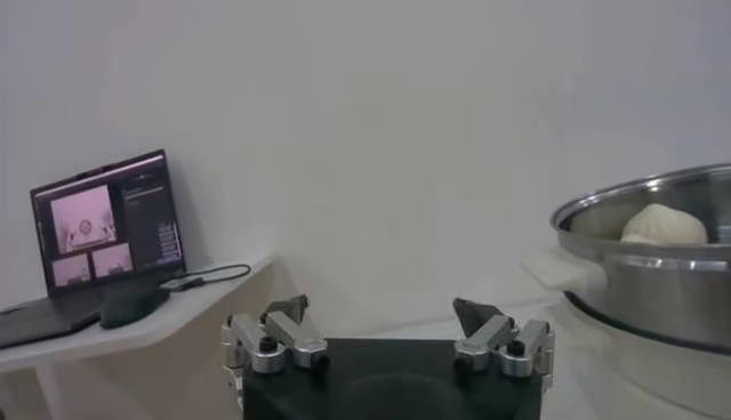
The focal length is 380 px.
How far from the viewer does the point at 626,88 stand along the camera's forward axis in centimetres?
61.5

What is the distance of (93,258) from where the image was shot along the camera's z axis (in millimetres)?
859

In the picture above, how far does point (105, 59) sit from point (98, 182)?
280 mm

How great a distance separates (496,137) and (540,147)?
7.7 cm

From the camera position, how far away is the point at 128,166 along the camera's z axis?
837mm

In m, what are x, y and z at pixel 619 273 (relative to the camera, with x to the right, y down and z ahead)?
(0.192, 0.043, 0.282)

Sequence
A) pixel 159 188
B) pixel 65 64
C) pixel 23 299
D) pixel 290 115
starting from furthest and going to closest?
pixel 23 299, pixel 65 64, pixel 159 188, pixel 290 115

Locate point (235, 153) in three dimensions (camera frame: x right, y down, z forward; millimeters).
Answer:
(-274, -132, 794)

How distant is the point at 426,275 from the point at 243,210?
0.403 m

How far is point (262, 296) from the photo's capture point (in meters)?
0.804

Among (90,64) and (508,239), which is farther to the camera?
(90,64)

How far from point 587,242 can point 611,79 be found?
45.8 cm

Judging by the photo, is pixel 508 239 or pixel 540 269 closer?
pixel 540 269

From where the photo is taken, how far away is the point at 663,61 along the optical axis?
1.970 feet

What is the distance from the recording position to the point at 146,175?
0.824 meters

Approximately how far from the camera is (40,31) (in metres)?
0.890

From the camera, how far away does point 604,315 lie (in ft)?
0.999

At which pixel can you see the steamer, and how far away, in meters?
[651,267], 0.260 meters
